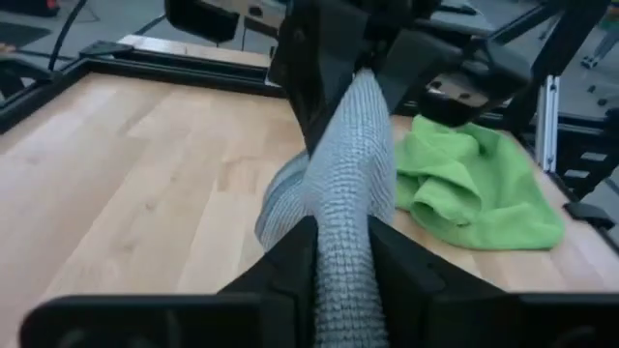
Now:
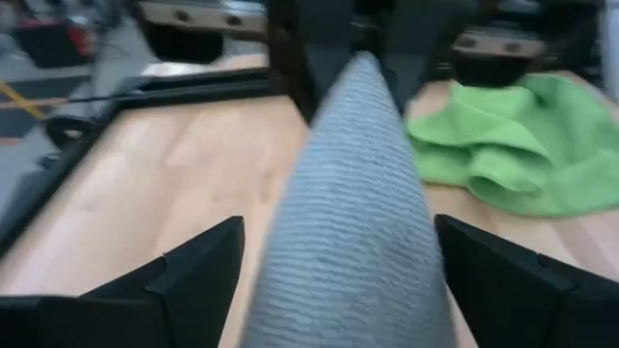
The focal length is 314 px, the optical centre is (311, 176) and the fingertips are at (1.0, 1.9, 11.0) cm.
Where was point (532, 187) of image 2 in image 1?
[464, 220]
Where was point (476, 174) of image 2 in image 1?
[419, 200]
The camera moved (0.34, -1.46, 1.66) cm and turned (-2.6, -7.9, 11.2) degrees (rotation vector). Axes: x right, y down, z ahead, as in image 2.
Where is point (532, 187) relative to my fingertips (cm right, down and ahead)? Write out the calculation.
In image 1: (464, 220)
Lens distortion: small
Without the rotation = (464, 220) rotated by (2.6, 7.9, -11.2) degrees = (526, 171)
Shift in y = 171 - 187 = -16 px
Pixels from centre = 171 - 176 = -5 px
Depth = (focal length * move down - pixels from centre * move ahead) / shift = (314 * (-1.46) - (-5) * 1.66) / (-16) = (-458.44 - (-8.3)) / (-16) = -450.14 / (-16) = 28.1 cm
Right of the camera: about 20.0 cm
Down from the camera: about 0.9 cm
From the fingertips = (right, down, depth) - fingertips = (20.0, 0.9, 28.1) - (1.0, 1.9, 11.0) = (19.0, -1.0, 17.1) cm
Between the fingers? no
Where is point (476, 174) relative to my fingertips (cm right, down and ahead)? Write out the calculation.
In image 1: (419, 200)
Lens distortion: small
Without the rotation = (419, 200) rotated by (2.6, 7.9, -11.2) degrees = (471, 160)
Shift in y = 160 - 174 = -14 px
Pixels from centre = 160 - 176 = -16 px
Depth = (focal length * move down - pixels from centre * move ahead) / shift = (314 * (-1.46) - (-16) * 1.66) / (-14) = (-458.44 - (-26.56)) / (-14) = -431.88 / (-14) = 30.8 cm
Right of the camera = (x - centre x) * depth / focal length = (476 - 311) * 30.8 / 314 = 16.2 cm
Down from the camera = (y - centre y) * depth / focal length = (174 - 176) * 30.8 / 314 = -0.2 cm
From the fingertips = (right, down, depth) - fingertips = (16.2, -0.2, 30.8) - (1.0, 1.9, 11.0) = (15.2, -2.1, 19.8) cm
Between the fingers? no
